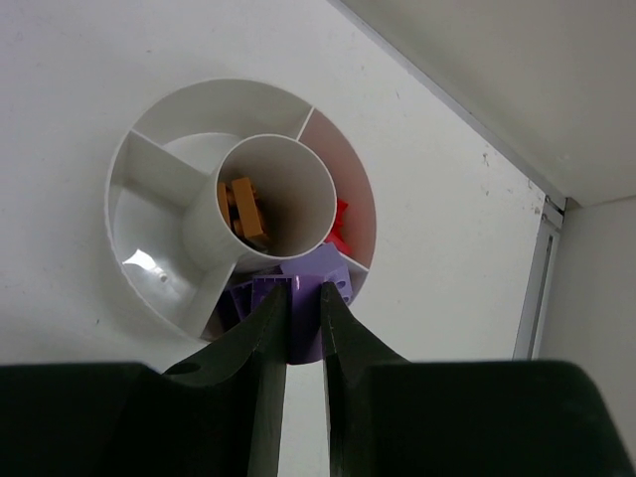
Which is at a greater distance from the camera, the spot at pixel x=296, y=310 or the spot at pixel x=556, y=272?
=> spot at pixel x=556, y=272
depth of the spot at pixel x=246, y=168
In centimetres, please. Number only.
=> 20.8
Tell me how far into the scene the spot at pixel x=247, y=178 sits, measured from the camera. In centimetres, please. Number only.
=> 21.0
